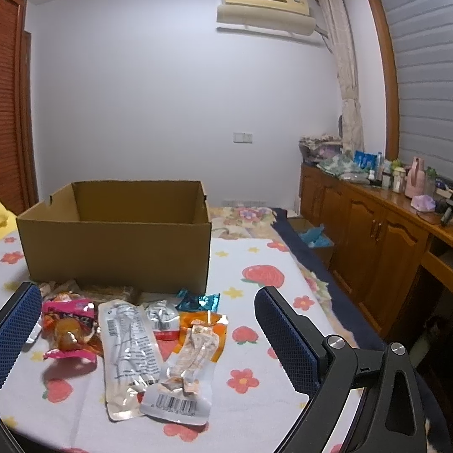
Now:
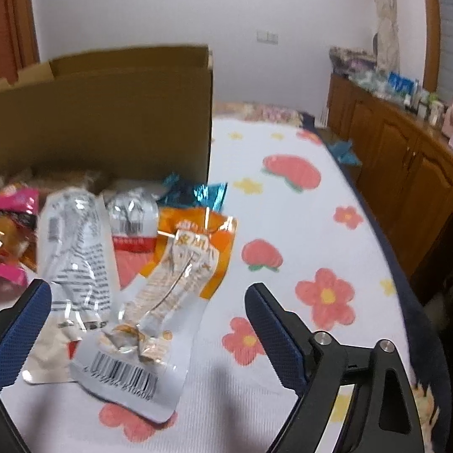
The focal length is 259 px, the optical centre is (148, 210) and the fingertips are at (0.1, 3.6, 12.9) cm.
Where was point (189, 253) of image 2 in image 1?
[202, 337]
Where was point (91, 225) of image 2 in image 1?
[137, 325]
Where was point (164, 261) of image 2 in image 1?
[186, 344]
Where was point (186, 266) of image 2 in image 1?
[202, 344]
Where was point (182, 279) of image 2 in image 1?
[201, 352]
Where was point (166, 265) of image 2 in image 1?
[188, 346]
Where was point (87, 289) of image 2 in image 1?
[143, 362]
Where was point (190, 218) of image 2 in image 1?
[199, 318]
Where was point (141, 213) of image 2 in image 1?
[167, 316]
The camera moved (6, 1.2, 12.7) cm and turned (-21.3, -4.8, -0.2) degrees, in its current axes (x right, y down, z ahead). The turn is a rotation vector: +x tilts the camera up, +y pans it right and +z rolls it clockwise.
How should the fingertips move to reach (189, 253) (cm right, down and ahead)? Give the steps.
In image 1: (202, 337)
Lens distortion: too large to triangulate
Depth ≈ 17.5 cm
Right of the camera = (x - centre x) * depth / focal length = (189 - 148) * 17.5 / 259 = 2.8 cm
Down from the camera = (y - centre y) * depth / focal length = (253 - 210) * 17.5 / 259 = 2.9 cm
From the fingertips = (right, down, depth) - fingertips = (2.8, 2.9, 17.5) - (0.1, 3.6, 12.9) = (2.7, -0.7, 4.6) cm
Between the fingers? no
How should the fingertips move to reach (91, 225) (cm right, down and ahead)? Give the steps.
In image 1: (137, 325)
Lens distortion: small
Corrected for the turn = (137, 325) rotated by (21.3, 4.8, 0.2) degrees = (159, 222)
Disparity in x = 159 - 91 = 68 px
Pixels from centre = 159 - 148 = 11 px
Depth = (focal length * move right - pixels from centre * move ahead) / disparity = (259 * 6 - 11 * 12.7) / 68 = (1554 - 139.7) / 68 = 1414.3 / 68 = 20.8 cm
Right of the camera = (x - centre x) * depth / focal length = (91 - 148) * 20.8 / 259 = -4.6 cm
Down from the camera = (y - centre y) * depth / focal length = (225 - 210) * 20.8 / 259 = 1.2 cm
From the fingertips = (right, down, depth) - fingertips = (-4.6, 1.2, 20.8) - (0.1, 3.6, 12.9) = (-4.7, -2.4, 7.9) cm
Between the fingers? no
